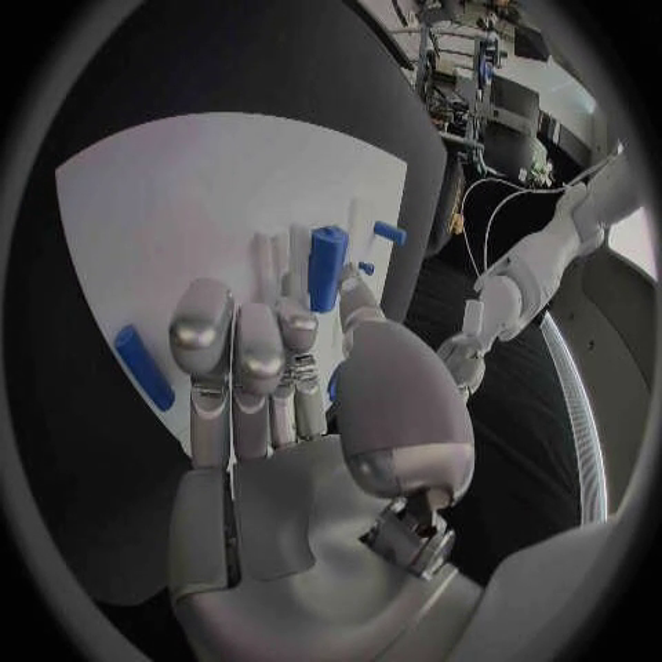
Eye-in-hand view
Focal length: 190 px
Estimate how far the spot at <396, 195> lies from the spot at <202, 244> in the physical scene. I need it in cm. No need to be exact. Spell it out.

Twenty-eight centimetres

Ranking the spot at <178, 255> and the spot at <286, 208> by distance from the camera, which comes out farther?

The spot at <286, 208>

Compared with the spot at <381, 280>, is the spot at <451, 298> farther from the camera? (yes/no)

Yes

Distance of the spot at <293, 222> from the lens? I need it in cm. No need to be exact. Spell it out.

Fourteen centimetres

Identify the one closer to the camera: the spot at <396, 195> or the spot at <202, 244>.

The spot at <202, 244>

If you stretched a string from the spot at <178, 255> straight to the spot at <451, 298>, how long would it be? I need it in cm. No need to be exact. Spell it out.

Two hundred thirteen centimetres

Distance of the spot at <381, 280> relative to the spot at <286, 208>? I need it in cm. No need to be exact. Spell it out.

Twenty-five centimetres

